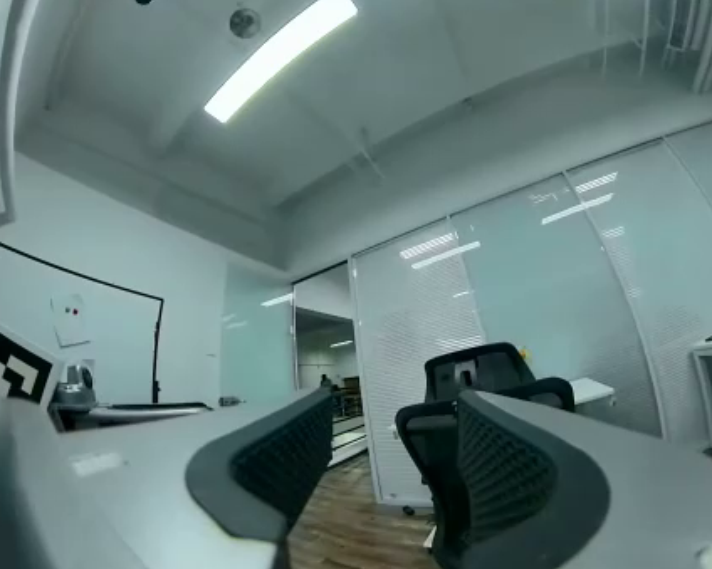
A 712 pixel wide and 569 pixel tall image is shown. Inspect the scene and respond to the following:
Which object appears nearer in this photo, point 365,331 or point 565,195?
point 565,195

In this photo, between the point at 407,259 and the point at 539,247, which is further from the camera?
the point at 407,259

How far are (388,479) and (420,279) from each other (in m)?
1.80

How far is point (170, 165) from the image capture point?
2.36 meters

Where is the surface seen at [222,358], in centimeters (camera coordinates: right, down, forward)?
(-126.6, 69.5, 226.7)

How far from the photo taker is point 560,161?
62.68 inches

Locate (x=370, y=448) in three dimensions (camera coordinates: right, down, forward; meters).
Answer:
(0.095, 1.491, 2.085)

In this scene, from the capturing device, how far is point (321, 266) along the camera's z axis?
2930 millimetres

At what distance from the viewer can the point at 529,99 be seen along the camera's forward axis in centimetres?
182.3

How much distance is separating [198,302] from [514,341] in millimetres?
2707

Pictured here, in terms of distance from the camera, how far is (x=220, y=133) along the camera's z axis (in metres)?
2.33

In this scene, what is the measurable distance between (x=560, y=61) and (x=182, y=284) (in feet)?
14.05

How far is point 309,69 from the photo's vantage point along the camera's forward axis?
70.54 inches

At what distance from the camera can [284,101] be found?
2.06 metres

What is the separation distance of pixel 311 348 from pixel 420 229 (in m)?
1.89

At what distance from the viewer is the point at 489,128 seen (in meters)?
2.05

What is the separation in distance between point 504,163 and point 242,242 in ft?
9.56

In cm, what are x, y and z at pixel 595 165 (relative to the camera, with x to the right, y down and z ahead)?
(192.6, -97.7, 140.2)

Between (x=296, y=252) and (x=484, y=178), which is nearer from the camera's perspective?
(x=484, y=178)

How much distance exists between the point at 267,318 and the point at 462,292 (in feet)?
6.74

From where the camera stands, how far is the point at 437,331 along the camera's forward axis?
6.492 ft
